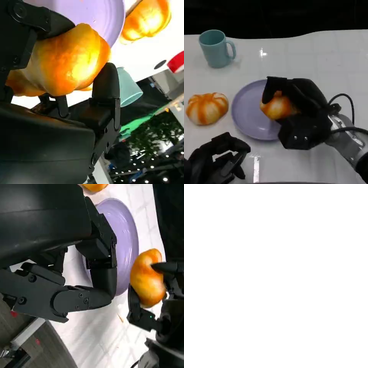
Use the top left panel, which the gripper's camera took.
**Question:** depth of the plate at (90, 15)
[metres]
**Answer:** Around 0.2m.

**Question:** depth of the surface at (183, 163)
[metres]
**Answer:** Around 4.4m.

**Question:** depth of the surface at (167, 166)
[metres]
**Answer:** Around 4.6m.

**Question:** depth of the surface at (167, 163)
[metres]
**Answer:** Around 4.6m.

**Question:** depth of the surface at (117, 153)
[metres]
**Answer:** Around 3.1m.

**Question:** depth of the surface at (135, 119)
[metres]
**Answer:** Around 0.9m.

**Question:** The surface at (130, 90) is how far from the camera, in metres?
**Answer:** Around 0.4m.

